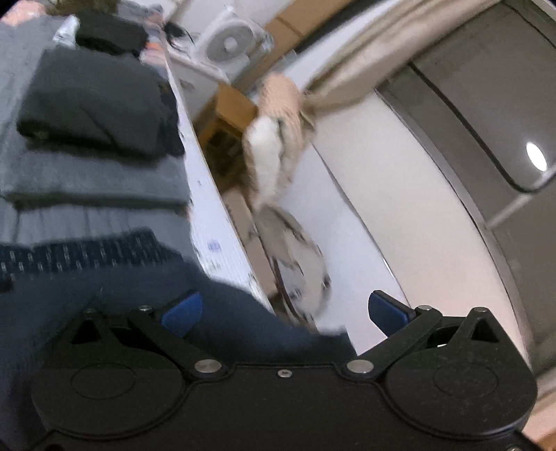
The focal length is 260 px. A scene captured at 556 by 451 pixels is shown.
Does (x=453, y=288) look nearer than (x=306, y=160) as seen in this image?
Yes

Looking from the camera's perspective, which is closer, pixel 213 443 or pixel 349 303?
pixel 213 443

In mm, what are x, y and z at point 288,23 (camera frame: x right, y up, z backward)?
(20, 1134, -1092)

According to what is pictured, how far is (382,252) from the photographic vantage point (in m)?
1.012

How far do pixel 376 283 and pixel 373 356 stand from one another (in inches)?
40.33

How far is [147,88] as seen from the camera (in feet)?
0.856

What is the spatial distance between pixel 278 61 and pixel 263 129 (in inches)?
29.68

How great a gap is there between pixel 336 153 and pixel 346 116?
0.600ft

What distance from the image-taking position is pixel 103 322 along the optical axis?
74 millimetres

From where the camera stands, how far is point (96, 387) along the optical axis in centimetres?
4.3

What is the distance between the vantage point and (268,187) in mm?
913

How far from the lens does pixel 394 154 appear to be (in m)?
0.970

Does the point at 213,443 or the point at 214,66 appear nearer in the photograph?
the point at 213,443

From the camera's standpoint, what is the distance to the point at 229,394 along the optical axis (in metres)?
0.051

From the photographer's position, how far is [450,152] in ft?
2.954

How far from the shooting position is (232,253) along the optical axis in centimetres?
45.5

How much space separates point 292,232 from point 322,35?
1.070 m

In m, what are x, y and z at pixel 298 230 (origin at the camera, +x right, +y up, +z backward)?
(0.050, 0.000, -0.979)

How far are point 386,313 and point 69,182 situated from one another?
1.031ft

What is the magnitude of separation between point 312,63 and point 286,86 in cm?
40.8

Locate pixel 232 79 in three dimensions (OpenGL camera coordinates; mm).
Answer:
(-289, 827, -1240)

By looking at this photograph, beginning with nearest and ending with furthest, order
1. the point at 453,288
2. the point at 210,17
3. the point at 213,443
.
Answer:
the point at 213,443 < the point at 453,288 < the point at 210,17

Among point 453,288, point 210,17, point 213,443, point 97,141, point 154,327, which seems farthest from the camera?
point 210,17
